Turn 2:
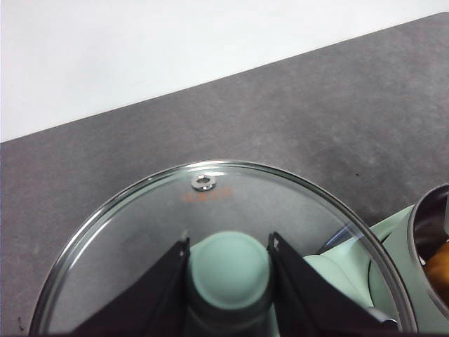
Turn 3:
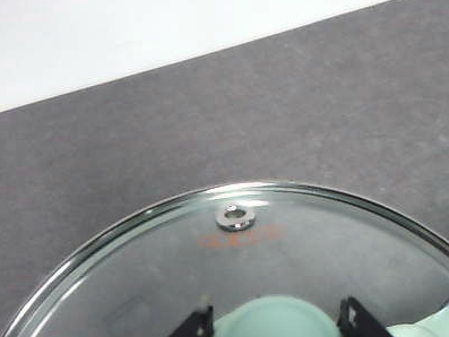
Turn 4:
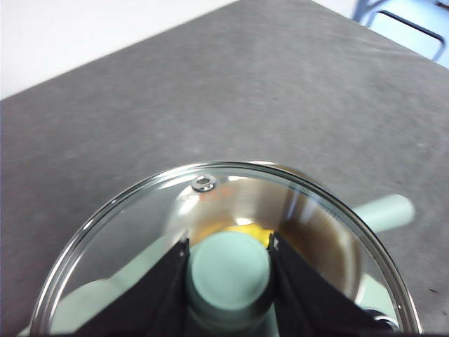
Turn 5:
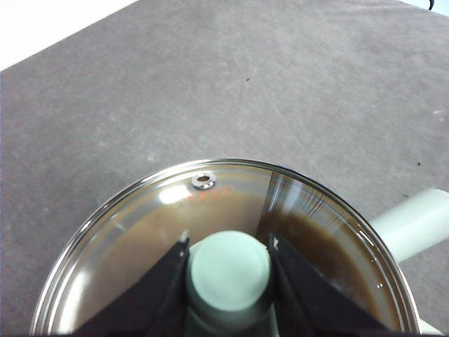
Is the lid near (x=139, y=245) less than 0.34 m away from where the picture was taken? Yes
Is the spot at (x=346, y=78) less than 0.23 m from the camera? No
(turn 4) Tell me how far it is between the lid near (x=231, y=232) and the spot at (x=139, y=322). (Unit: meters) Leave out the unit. 0.046
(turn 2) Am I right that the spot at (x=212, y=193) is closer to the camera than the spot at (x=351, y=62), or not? Yes
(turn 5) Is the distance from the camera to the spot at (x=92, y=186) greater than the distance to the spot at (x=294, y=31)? No
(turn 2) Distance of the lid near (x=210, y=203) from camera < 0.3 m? Yes
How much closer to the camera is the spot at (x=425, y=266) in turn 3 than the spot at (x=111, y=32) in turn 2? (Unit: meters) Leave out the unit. 0.285
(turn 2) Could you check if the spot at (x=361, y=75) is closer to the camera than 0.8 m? Yes
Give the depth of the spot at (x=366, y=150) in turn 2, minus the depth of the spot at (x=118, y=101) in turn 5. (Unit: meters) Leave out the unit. 0.082
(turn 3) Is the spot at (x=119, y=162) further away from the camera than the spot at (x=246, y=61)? No
